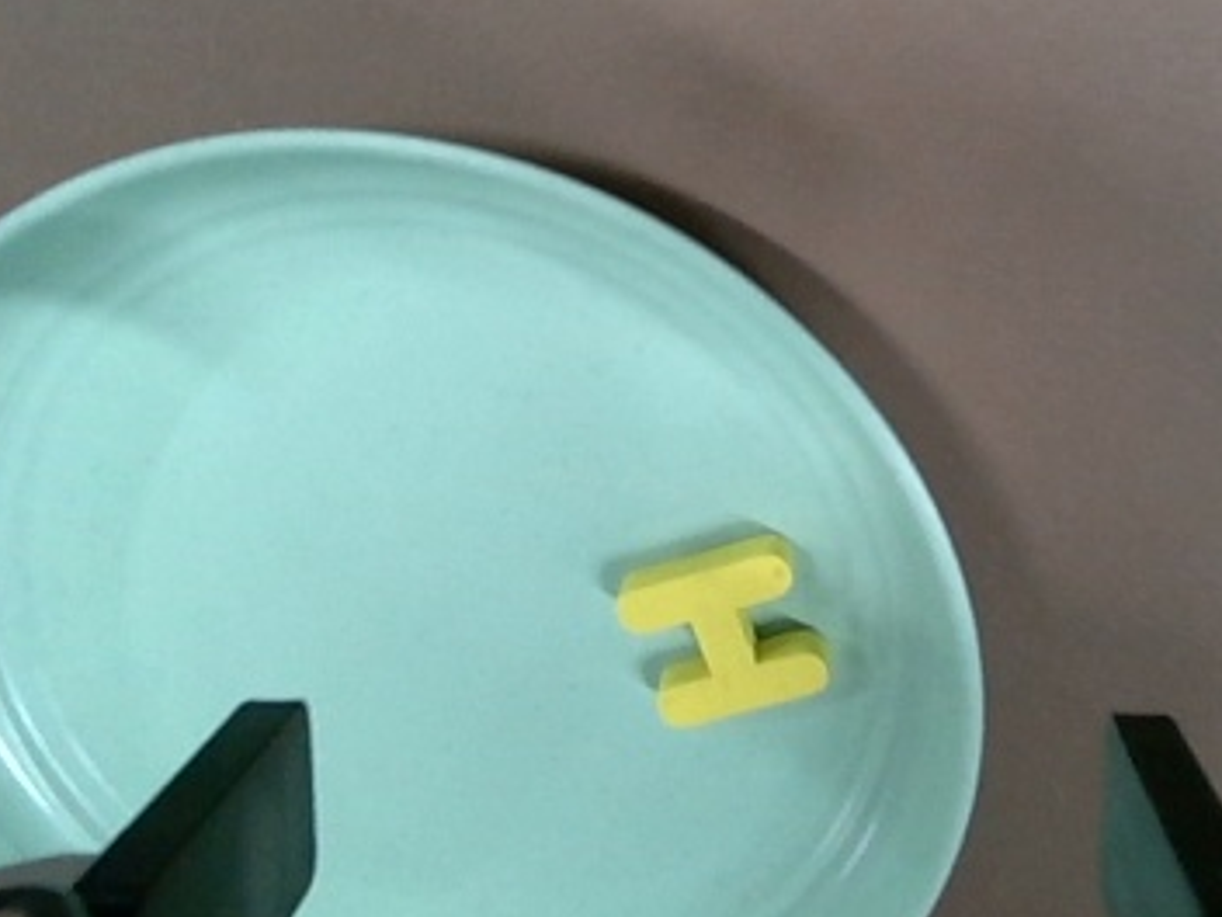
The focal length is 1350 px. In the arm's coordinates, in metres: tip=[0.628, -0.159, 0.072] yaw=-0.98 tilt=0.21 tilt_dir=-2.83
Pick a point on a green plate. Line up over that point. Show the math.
Green plate: pixel (324, 415)
Where the gripper would land: (760, 506)
Gap right in the image ≈ -0.077 m
Gap up in the image ≈ 0.017 m
Image right, in the arm's axes = (cos(yaw), sin(yaw)) = (cos(-0.98), sin(-0.98)) = (0.557, -0.830)
Image up, in the arm's axes = (-sin(yaw), cos(yaw)) = (0.830, 0.557)
Move = gap right × image right + gap up × image up = -0.077 × (0.557, -0.830) + 0.017 × (0.830, 0.557) = (-0.029, 0.073) m
Target = tip + move = (0.628, -0.159) + (-0.029, 0.073) = (0.599, -0.086) m
Distance to move = √((-0.029)² + 0.073²) = 0.079 m
Already lined up (within 0.02 m)? 0.079 ≥ 0.02, so no
